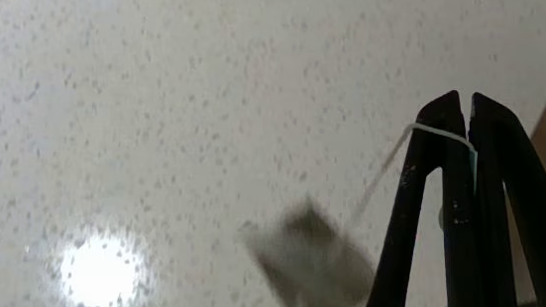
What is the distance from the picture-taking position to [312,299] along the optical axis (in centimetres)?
34.2

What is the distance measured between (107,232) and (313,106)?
0.129 meters

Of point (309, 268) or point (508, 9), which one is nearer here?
point (309, 268)

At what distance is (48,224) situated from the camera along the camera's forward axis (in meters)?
0.365

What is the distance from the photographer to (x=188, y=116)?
0.383m

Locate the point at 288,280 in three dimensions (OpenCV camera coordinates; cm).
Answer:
(1.0, 6.7, 34.7)

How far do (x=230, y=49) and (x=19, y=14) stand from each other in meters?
0.122

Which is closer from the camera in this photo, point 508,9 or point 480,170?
point 480,170

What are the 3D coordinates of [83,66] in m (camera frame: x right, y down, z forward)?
(-0.104, -0.049, 0.397)

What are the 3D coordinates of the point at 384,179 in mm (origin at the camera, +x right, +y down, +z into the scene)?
(64, 15, 362)

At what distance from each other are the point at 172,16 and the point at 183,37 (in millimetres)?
16

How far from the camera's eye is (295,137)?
1.229 feet

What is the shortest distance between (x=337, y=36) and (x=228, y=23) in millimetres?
66

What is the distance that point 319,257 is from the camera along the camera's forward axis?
13.77 inches

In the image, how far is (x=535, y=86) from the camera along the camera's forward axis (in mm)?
374

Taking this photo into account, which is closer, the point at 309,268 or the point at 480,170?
the point at 480,170

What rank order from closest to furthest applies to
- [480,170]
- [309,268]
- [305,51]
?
[480,170]
[309,268]
[305,51]

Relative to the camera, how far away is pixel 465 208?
9.6 centimetres

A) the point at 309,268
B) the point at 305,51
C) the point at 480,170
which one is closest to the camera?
the point at 480,170

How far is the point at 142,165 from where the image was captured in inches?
14.71

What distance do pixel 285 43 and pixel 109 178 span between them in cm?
12.6

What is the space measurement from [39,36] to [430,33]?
0.229 m

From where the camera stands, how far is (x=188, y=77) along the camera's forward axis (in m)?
0.391
